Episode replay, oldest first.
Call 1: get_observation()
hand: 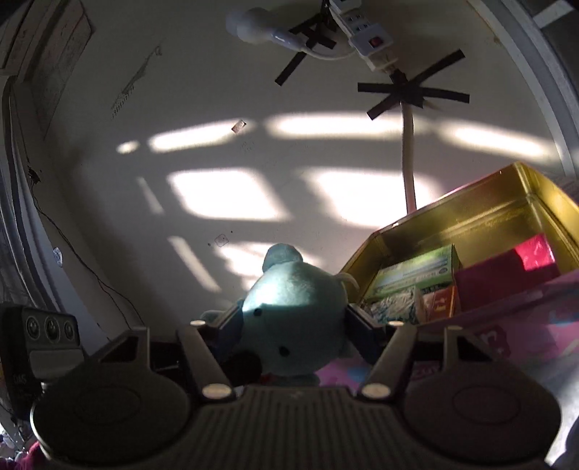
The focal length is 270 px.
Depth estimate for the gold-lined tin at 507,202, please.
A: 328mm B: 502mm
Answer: A
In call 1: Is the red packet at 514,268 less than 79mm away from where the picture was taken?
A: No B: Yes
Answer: A
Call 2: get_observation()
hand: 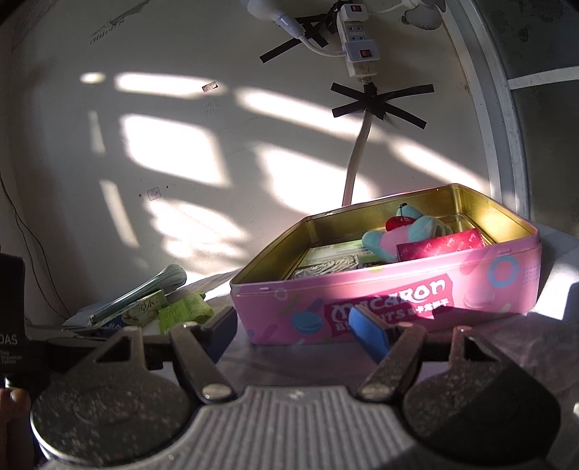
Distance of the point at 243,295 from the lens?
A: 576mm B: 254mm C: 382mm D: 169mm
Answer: B
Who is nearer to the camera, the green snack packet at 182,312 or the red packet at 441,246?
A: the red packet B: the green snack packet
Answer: A
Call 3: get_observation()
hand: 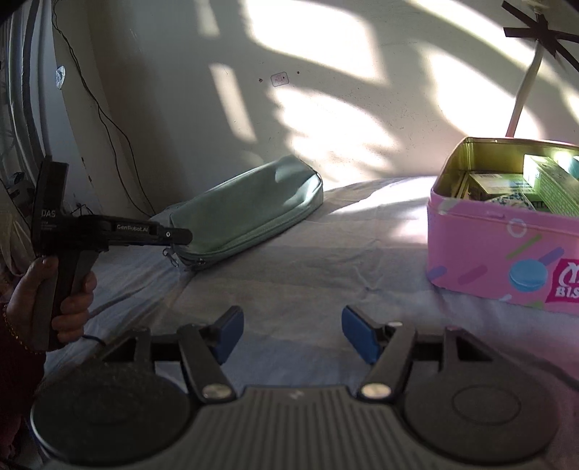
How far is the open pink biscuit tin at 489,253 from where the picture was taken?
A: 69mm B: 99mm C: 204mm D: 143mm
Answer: D
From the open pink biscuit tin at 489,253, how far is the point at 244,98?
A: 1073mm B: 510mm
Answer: B
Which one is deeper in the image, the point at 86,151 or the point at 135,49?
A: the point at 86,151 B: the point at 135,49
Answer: A
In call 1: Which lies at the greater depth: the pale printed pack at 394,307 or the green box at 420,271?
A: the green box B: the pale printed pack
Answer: A
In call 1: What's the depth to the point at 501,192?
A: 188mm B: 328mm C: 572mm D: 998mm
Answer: B
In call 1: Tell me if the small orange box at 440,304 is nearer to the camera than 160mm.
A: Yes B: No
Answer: B
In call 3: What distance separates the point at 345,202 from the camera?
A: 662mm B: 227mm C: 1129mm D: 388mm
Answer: D
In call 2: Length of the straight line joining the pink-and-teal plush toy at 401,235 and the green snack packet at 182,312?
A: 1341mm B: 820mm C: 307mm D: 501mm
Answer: C
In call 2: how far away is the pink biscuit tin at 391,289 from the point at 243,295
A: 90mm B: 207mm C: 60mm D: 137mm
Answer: D
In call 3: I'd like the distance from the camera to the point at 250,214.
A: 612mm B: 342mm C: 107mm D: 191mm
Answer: B
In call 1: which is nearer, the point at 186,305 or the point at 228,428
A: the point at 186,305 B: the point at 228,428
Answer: B
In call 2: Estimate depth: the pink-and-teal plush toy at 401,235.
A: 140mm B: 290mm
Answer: B
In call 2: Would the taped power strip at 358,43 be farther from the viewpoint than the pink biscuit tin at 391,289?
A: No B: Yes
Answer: B
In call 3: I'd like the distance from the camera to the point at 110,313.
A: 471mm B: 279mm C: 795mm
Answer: B
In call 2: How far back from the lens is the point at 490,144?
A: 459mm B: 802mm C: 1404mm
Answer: A
